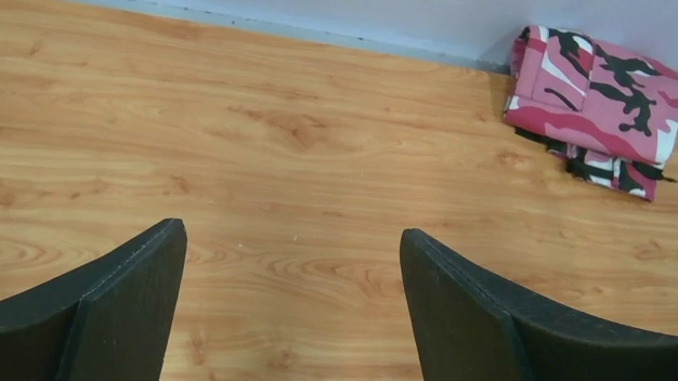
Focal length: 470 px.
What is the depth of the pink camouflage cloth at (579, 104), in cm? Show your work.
Actual span ≈ 23.1 cm
Edges: (517, 81), (675, 141)
Span in the image = sqrt((675 - 517)^2 + (141 - 81)^2) = 169 px
Distance from the camera = focal length * actual span / span in the image = 470 * 23.1 / 169 = 64.2 cm
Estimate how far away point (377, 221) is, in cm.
57.5
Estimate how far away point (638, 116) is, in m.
0.65
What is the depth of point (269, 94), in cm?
61.3
